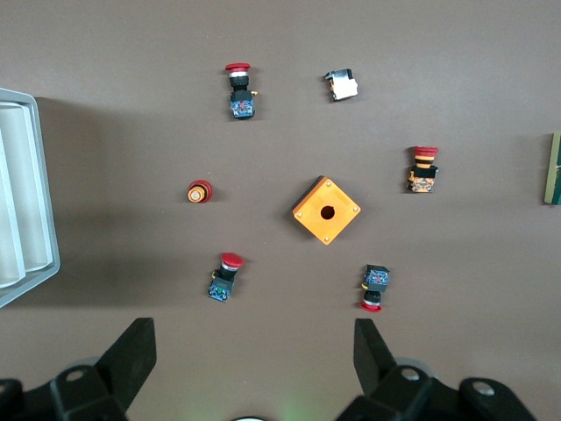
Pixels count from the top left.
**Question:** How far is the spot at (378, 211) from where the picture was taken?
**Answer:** 58.7 centimetres

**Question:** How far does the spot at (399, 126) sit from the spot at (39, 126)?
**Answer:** 57.4 centimetres

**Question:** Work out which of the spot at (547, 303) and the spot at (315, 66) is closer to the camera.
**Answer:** the spot at (315, 66)

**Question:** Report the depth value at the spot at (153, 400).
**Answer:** 64.1 centimetres

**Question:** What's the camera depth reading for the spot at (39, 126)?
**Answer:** 52.8 centimetres

